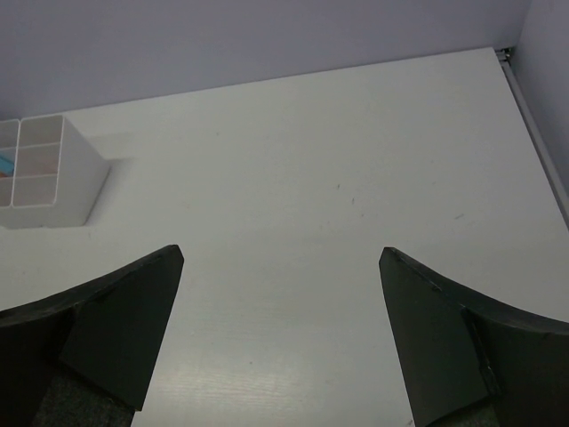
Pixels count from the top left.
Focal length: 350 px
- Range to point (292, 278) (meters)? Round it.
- 0.48 m
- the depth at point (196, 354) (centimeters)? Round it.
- 45 cm
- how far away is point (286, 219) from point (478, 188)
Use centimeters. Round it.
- 28 cm
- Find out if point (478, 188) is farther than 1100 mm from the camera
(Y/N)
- N
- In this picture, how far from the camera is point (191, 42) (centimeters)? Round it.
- 68 cm
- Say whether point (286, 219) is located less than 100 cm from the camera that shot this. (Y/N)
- Y
